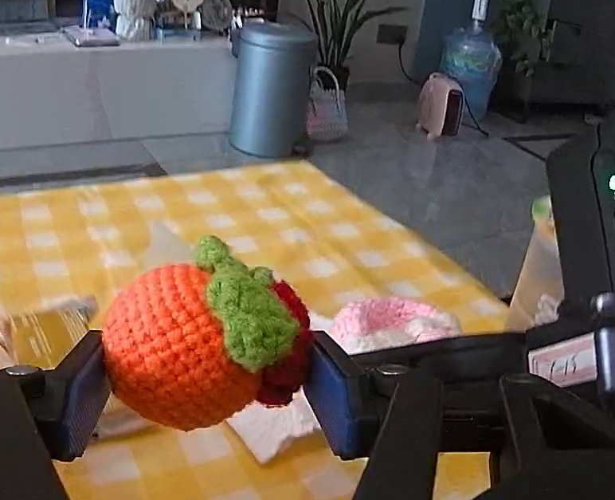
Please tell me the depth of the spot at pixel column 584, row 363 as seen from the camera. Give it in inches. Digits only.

5.5

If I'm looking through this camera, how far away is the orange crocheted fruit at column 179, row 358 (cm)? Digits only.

11.0

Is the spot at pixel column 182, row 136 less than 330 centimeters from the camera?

yes

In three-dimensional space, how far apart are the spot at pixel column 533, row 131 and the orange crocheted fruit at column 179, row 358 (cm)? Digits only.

268.1

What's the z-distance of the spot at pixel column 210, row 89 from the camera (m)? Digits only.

1.740

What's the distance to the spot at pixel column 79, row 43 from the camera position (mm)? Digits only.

1513

